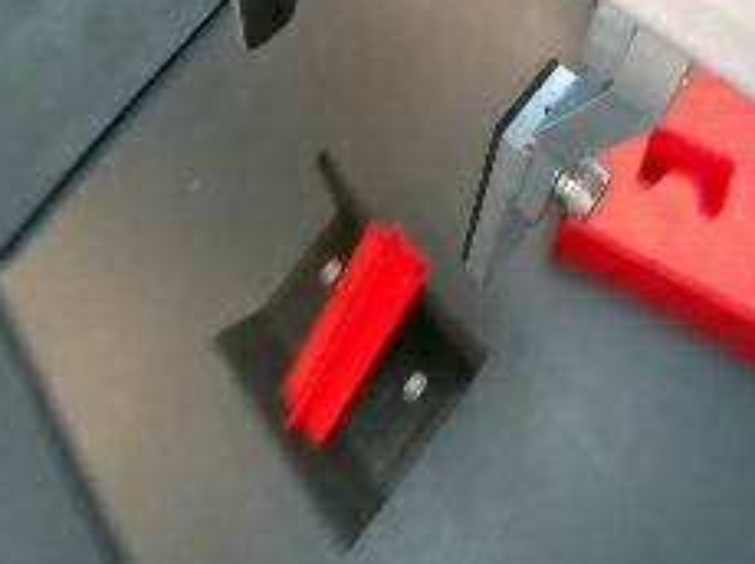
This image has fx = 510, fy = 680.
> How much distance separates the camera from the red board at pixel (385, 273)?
25.4 cm
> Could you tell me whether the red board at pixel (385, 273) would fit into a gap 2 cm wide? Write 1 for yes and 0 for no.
0
